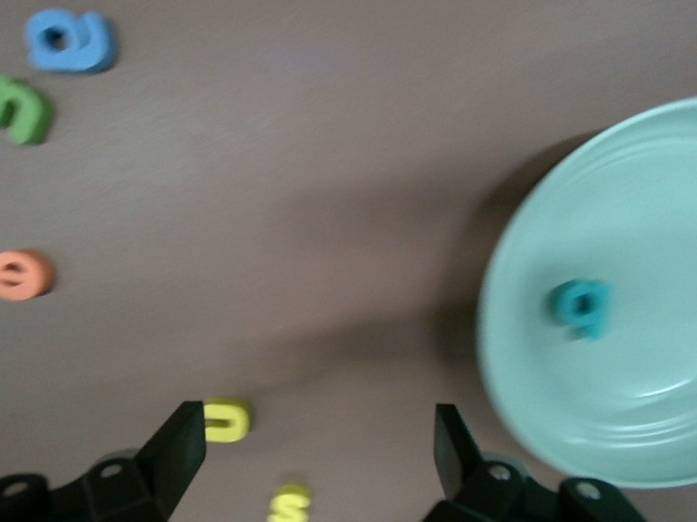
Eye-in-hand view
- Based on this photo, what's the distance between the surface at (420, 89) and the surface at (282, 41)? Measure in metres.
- 0.069 metres
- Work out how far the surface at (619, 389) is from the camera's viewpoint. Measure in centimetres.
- 23.3 centimetres
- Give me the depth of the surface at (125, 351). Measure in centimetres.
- 22.9 centimetres
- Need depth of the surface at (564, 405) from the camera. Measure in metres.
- 0.232 metres
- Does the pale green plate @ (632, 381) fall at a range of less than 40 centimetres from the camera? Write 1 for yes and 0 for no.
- 1
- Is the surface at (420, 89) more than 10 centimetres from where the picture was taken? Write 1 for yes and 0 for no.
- 1
